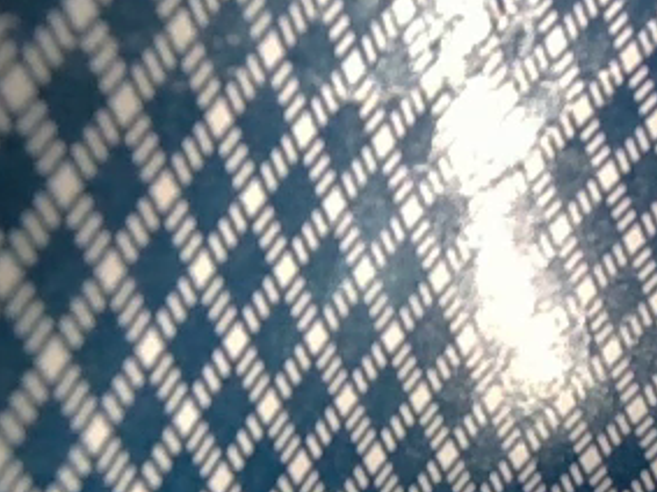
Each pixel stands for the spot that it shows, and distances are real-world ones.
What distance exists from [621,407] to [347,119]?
0.022 meters

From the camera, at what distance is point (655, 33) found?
0.149ft

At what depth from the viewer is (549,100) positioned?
4.6 cm

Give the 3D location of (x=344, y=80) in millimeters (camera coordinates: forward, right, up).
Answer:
(46, 1, 8)

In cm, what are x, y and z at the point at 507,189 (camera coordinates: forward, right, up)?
(4.7, 0.9, 0.3)

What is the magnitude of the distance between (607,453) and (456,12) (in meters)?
0.025

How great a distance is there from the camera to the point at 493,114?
0.046 meters

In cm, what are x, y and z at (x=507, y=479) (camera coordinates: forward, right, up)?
(4.9, 1.0, -1.3)

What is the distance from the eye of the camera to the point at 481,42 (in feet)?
0.150

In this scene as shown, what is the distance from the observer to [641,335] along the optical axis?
0.048 meters

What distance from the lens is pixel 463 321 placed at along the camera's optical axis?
0.048 meters

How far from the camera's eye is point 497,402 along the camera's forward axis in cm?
4.8

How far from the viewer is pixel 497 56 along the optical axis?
0.151 feet

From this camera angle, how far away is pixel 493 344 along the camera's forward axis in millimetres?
48
